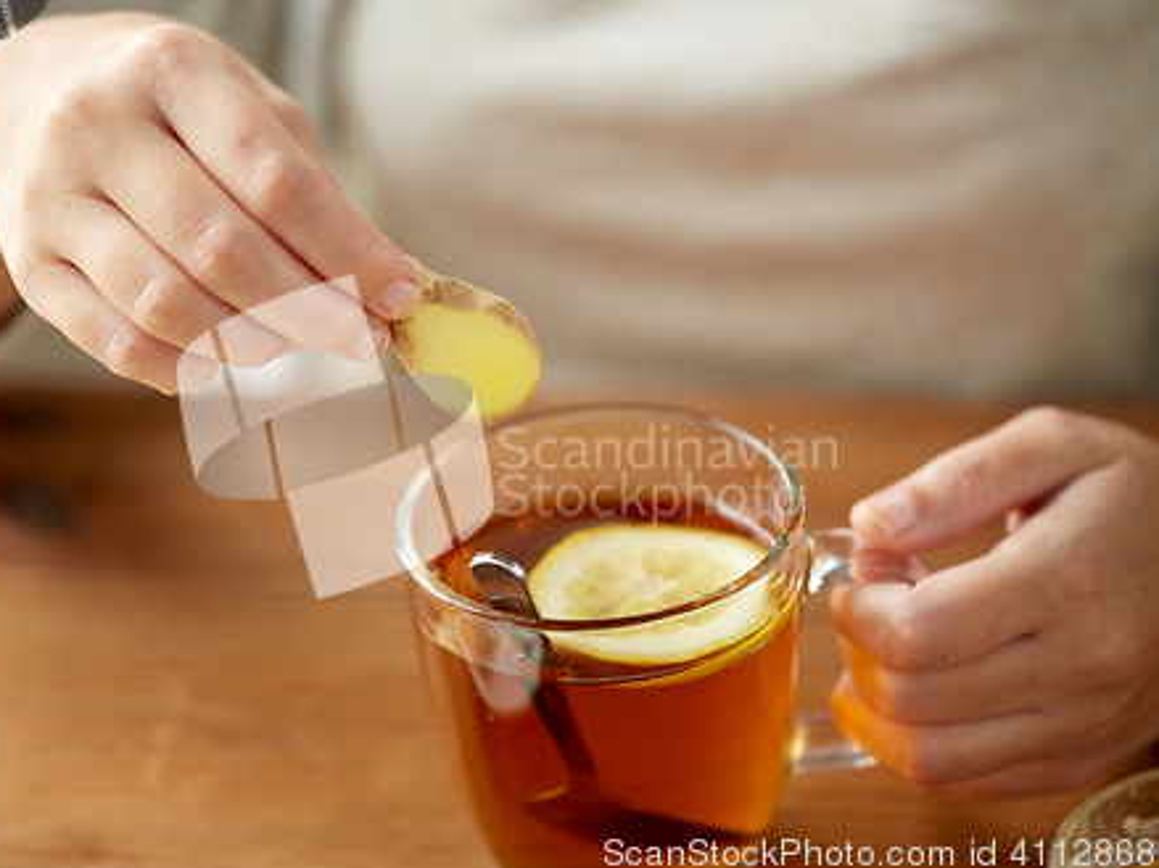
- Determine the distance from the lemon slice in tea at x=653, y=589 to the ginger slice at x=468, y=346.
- 70 millimetres
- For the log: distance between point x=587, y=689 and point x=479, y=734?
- 32 millimetres
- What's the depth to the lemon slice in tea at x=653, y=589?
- 390 millimetres
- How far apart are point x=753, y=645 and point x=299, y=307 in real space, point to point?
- 117 millimetres
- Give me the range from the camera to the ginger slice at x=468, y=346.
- 364 millimetres
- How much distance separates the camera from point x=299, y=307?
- 351 millimetres
